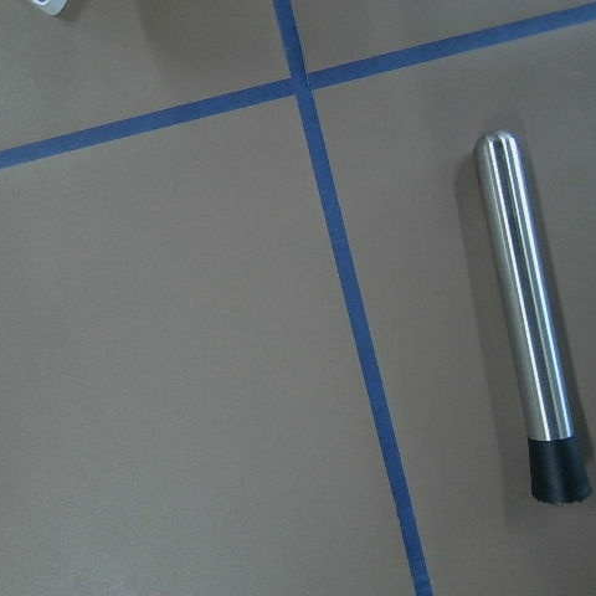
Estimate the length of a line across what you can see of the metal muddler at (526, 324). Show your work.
True size: about 21.1 cm
Endpoints: (488, 133), (563, 501)
Size in pixels = sqrt((563 - 488)^2 + (501 - 133)^2) = 376 px
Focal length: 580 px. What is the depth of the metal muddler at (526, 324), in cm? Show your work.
Depth = focal length * true size / size in pixels = 580 * 21.1 / 376 = 32.5 cm
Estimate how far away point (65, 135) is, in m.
0.34
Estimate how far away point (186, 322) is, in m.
0.34
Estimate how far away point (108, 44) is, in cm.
33.3
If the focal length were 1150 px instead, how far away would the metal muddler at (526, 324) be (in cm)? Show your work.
Depth = focal length * true size / size in pixels = 1150 * 21.1 / 376 = 64.5 cm
